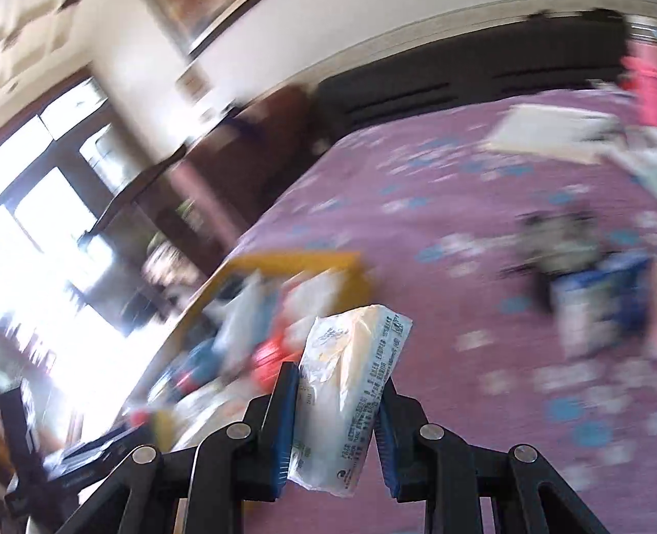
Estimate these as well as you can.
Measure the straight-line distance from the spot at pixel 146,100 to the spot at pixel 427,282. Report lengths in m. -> 3.309m
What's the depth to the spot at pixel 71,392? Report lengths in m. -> 2.154m
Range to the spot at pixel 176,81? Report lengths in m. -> 2.145m
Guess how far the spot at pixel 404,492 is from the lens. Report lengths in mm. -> 60mm
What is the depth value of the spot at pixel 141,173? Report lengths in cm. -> 81.4cm
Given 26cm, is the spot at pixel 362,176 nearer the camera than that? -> no
